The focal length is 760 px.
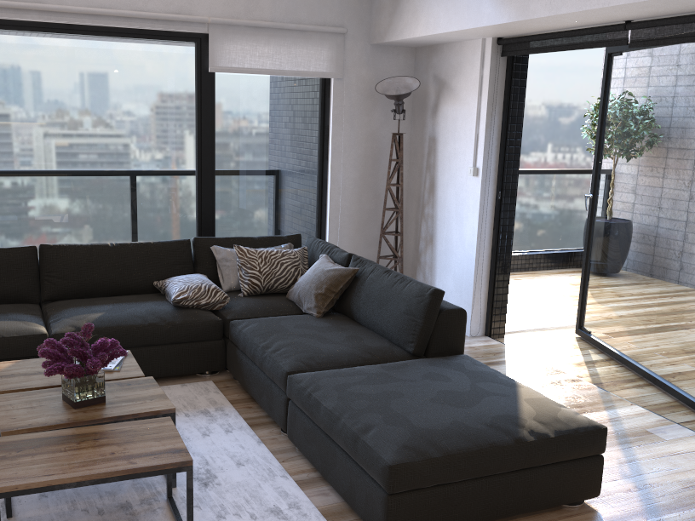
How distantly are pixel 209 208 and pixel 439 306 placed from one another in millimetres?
2329

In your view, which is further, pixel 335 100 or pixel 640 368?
pixel 335 100

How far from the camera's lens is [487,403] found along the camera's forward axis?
3.11 meters

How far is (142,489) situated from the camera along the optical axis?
303 cm

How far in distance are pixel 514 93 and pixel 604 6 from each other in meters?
1.59

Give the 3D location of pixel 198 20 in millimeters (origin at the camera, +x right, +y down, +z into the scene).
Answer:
(-1014, -1624, 5135)

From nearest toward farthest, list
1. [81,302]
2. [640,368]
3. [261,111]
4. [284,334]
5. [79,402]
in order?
[79,402] → [284,334] → [81,302] → [640,368] → [261,111]

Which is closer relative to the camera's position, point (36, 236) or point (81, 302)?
point (81, 302)

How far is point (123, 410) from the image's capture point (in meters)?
2.94

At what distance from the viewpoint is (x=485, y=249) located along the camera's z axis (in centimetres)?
535

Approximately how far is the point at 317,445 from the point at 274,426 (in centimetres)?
58

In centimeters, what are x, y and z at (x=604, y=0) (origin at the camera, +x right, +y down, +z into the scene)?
(120, -121, 362)

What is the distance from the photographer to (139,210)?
5.32 metres

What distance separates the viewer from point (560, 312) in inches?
252

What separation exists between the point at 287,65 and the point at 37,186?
6.38ft

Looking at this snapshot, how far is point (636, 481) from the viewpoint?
131 inches

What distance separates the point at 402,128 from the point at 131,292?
2.52 metres

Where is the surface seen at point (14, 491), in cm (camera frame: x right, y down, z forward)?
(-105, 73, 232)

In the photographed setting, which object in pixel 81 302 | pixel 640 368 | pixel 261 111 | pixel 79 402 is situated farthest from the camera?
pixel 261 111

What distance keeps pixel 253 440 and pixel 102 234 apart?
237 centimetres

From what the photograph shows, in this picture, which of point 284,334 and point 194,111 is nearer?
point 284,334

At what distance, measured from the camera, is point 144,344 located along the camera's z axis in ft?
13.7

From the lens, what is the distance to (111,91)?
5.10 m
